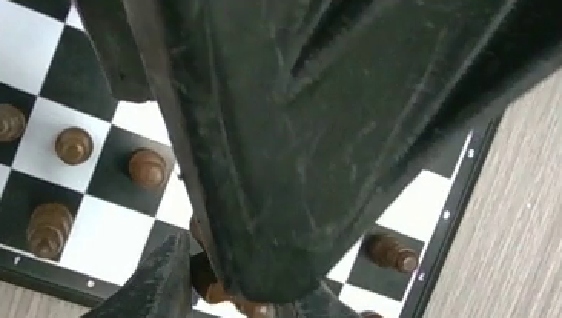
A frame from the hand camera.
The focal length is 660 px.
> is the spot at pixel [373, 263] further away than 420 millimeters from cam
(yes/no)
no
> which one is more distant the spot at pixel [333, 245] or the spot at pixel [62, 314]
the spot at pixel [62, 314]
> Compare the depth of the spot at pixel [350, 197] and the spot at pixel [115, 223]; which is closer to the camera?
the spot at pixel [350, 197]
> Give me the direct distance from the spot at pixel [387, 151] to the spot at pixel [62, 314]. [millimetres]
255 millimeters
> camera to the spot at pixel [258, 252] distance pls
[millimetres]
76 millimeters
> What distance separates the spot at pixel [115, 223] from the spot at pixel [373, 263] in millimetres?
121 millimeters
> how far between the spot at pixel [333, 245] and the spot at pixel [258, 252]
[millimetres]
11 millimeters
